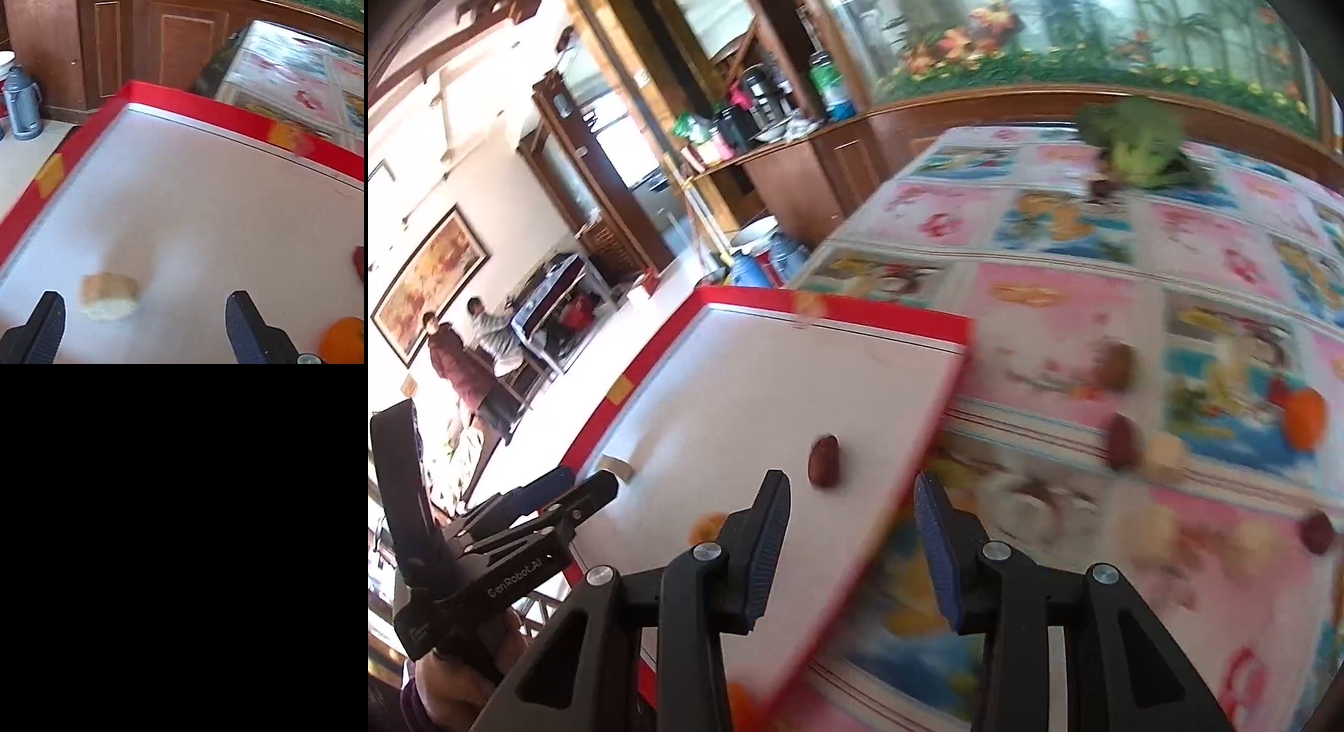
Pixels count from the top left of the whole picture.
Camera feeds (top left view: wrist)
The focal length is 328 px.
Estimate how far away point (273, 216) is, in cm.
20.7
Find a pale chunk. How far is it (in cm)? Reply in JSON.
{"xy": [107, 295], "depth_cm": 14.5}
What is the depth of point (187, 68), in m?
1.355
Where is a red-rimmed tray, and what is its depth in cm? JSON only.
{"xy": [257, 120], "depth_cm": 24.5}
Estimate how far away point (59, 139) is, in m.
1.532
